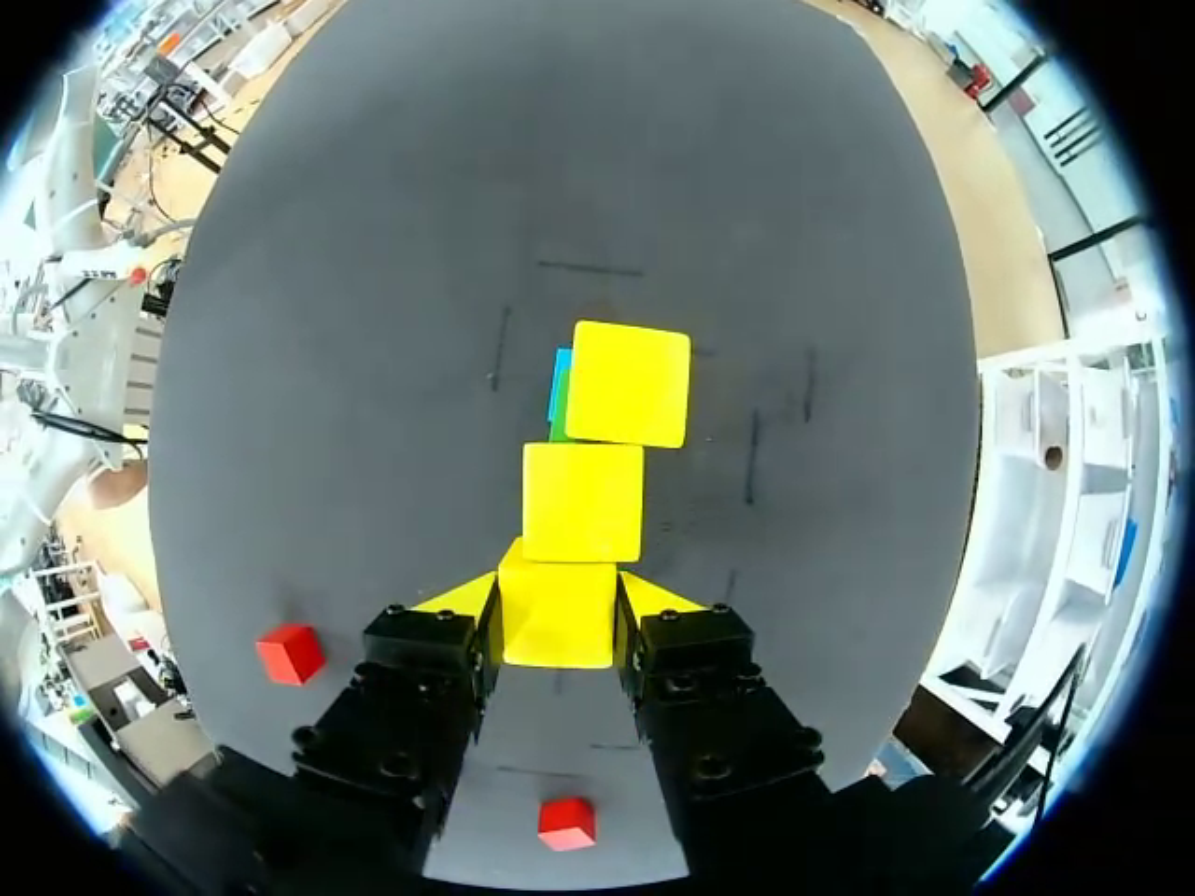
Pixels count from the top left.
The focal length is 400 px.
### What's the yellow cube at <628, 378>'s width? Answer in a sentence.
For the yellow cube at <628, 378>, the width is 30mm.

